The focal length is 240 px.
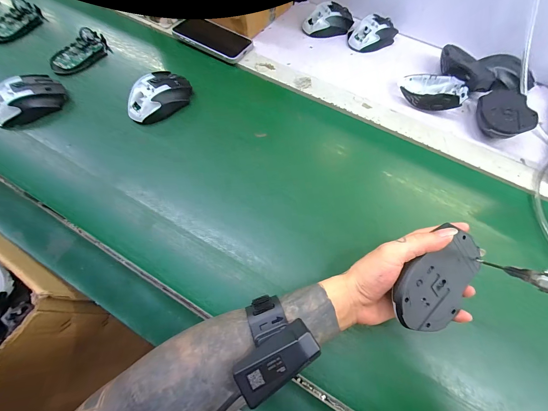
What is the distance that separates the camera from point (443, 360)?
0.915 ft

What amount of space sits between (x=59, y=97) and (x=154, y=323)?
0.42m

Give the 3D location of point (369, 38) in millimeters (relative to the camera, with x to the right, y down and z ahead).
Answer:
(202, -355, 500)

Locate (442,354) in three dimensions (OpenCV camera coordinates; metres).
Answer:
(0.202, 0.178, 0.281)

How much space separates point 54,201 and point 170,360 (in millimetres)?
297

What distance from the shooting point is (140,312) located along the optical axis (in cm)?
27.5

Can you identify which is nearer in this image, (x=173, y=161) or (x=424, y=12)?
(x=173, y=161)

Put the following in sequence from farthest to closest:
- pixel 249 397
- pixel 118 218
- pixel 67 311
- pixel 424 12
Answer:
1. pixel 424 12
2. pixel 118 218
3. pixel 67 311
4. pixel 249 397

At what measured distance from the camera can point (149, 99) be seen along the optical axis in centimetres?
38.9

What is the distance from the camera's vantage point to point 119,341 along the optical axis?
1.282 feet

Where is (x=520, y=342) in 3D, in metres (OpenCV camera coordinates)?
(0.306, 0.170, 0.291)

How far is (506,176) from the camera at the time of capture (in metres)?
0.39

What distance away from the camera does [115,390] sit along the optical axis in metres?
0.19

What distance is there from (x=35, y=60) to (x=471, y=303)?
33.77 inches

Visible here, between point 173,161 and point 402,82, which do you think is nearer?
point 173,161

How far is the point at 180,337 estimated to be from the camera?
220mm

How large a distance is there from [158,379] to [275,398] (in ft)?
0.41

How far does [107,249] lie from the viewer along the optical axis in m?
0.31

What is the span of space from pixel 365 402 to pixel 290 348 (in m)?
0.15

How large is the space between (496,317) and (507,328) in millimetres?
16

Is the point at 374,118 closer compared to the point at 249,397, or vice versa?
the point at 249,397

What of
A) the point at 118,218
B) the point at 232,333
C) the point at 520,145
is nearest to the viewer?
the point at 232,333

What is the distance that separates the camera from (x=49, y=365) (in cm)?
27.6
